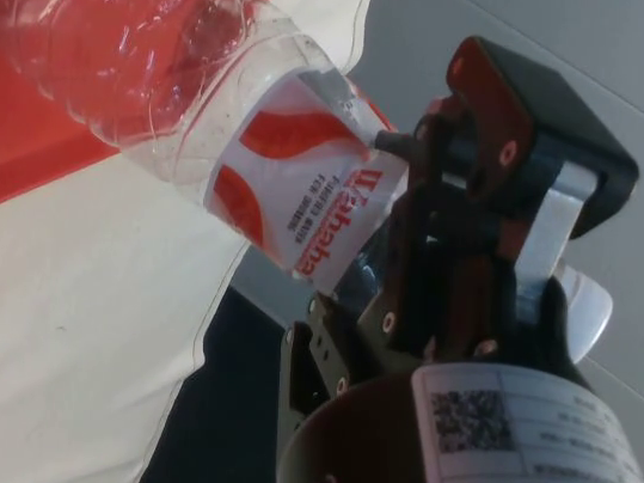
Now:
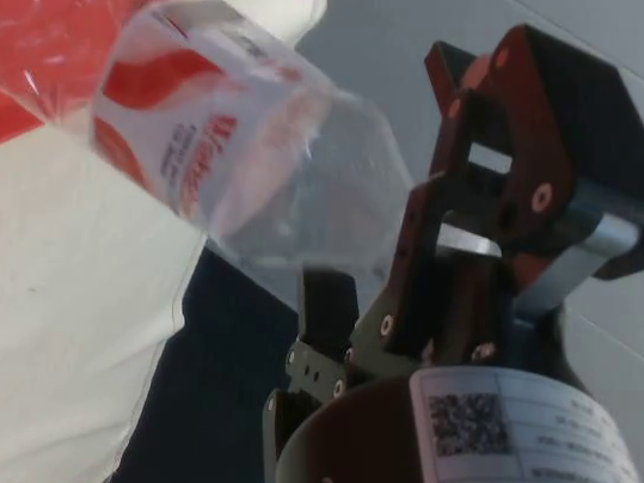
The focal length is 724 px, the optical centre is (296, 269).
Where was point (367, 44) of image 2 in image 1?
[394, 88]
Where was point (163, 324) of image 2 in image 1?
[183, 363]
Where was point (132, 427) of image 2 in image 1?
[144, 465]
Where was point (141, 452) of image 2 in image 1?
out of view
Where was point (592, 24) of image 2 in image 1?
[622, 76]
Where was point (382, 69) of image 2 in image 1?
[409, 114]
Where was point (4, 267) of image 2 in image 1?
[35, 305]
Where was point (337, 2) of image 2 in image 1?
[366, 47]
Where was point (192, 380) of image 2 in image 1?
[206, 418]
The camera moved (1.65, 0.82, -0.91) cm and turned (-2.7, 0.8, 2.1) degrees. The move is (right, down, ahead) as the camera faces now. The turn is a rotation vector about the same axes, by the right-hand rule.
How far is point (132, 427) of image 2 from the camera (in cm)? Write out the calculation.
Same point in image 1: (144, 465)
Lens distortion: small
With the camera's turn undone = (144, 465) rotated by (2.7, -0.8, -2.1) degrees = (142, 435)
Parallax in x = 142 - 132 = 10 px
Pixels from centre = 142 - 296 = -154 px
Depth = (focal length * move right - pixels from centre * move ahead) / parallax = (724 * 1.65 - (-154) * (-0.91)) / 10 = (1194.6 - 140.14) / 10 = 1054.46 / 10 = 105.4 cm
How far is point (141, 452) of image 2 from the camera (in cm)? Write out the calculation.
Same point in image 1: out of view, so can't triangulate
Depth by eye ≈ 119.7 cm
